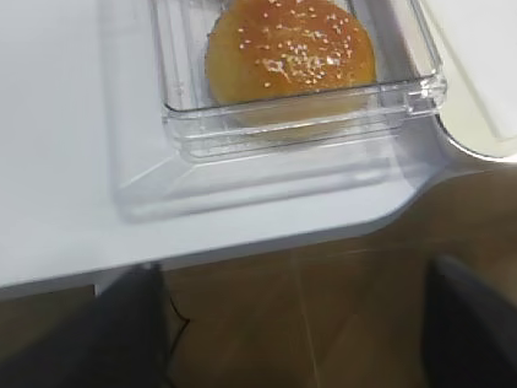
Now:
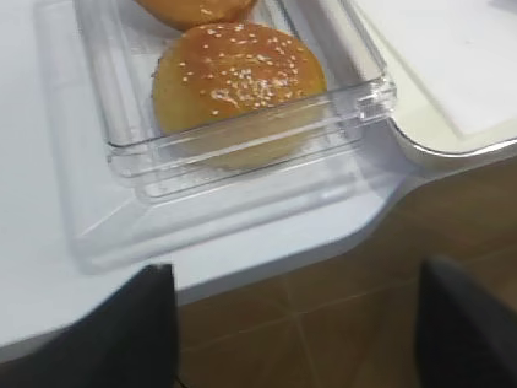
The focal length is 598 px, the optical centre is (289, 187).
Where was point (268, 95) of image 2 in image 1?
[320, 73]
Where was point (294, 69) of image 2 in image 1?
[348, 50]
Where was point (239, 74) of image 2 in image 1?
[294, 48]
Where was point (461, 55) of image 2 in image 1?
[511, 55]
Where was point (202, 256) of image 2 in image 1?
[237, 220]
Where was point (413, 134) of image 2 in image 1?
[454, 131]
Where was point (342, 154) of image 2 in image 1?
[381, 138]
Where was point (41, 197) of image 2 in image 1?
[89, 140]
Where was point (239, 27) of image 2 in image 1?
out of view
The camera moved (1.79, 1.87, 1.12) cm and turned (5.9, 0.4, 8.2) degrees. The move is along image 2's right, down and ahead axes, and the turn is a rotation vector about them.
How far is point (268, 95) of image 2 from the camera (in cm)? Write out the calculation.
In image 1: (320, 73)
Lens distortion: small
Without the rotation = (320, 73) rotated by (-5.9, -0.4, -8.2) degrees = (303, 133)
Parallax in y = 133 − 95 = 38 px
Pixels from centre = 133 − 187 = -54 px
Depth = (focal length × move down − pixels from centre × move ahead) / parallax = (598 × 1.87 − (-54) × 1.12) / 38 = (1118.26 − (-60.48)) / 38 = 1178.74 / 38 = 31.0 cm
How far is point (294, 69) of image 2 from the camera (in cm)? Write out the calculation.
In image 1: (348, 50)
Lens distortion: small
Without the rotation = (348, 50) rotated by (-5.9, -0.4, -8.2) degrees = (327, 107)
Parallax in y = 107 − 69 = 38 px
Pixels from centre = 107 − 187 = -80 px
Depth = (focal length × move down − pixels from centre × move ahead) / parallax = (598 × 1.87 − (-80) × 1.12) / 38 = (1118.26 − (-89.6)) / 38 = 1207.86 / 38 = 31.8 cm
